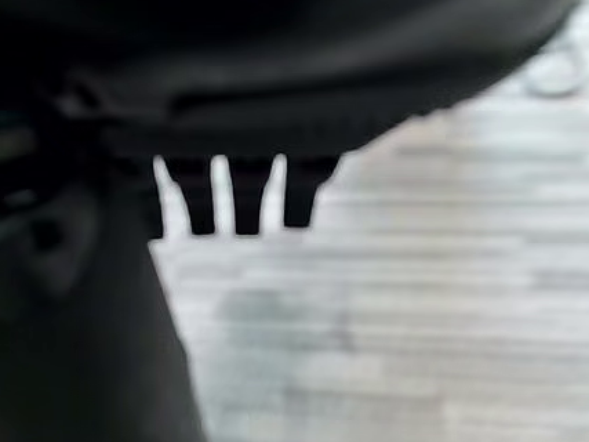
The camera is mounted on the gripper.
Point (162, 220) is more remote from the camera than point (203, 97) by 34 mm.
The 3D distance between point (14, 427) and point (282, 71) comes to 74 mm.
Point (171, 351) is at a depth of 87 mm.
The distance between the lens and point (14, 427) is 67 mm.
From the lens, point (0, 434) is about 67 mm away.
The depth of point (286, 152) is 69 mm.
